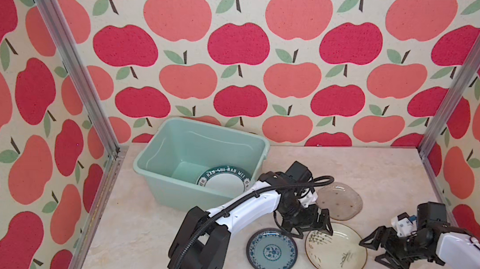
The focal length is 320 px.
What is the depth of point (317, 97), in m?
1.11
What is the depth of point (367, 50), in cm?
99.0
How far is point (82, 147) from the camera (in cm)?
107.2
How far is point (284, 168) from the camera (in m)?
1.18
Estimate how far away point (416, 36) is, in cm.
95.3
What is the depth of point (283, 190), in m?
0.72
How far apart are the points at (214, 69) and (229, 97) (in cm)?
11.0
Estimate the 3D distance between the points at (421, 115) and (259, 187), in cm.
78.3
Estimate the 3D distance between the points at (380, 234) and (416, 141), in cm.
60.4
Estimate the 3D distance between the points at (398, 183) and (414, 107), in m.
0.27
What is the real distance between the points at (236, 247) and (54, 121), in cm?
63.3
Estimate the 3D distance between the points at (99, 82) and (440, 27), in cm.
104.4
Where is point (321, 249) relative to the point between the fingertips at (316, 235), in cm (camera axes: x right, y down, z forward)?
2.2, 4.8, 4.4
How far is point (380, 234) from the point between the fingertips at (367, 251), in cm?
9.5
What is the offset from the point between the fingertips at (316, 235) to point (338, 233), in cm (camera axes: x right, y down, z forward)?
7.9, 0.7, 6.8
